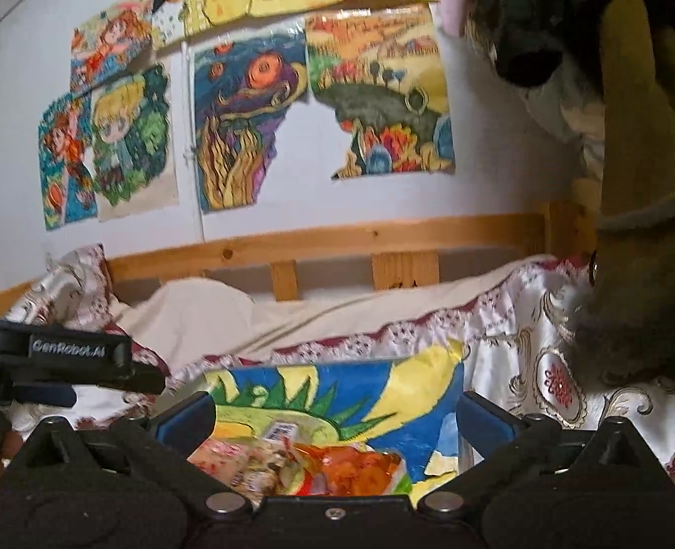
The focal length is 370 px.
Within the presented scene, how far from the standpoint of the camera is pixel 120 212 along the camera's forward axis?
30.86 inches

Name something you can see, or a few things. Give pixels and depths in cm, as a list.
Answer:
- orange snack bag (357,472): 23.4 cm

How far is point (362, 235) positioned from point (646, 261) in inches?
18.96

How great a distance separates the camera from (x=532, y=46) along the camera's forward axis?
272 millimetres

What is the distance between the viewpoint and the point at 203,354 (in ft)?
1.894

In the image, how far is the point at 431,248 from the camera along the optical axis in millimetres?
641

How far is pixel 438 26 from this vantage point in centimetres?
60.7

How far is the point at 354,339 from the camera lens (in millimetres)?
534

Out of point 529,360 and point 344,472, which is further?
point 529,360

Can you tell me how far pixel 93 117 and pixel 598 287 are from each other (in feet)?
3.482

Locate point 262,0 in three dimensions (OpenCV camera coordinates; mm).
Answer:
(-158, -590, 630)

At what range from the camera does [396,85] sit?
64.8 cm

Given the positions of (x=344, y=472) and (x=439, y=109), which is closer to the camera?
(x=344, y=472)

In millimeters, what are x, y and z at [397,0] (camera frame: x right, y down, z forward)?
(120, -561, 602)

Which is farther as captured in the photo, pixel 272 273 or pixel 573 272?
pixel 272 273

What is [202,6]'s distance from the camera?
2.098 ft

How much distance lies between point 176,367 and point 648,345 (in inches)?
25.10

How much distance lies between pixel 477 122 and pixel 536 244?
25.5 cm
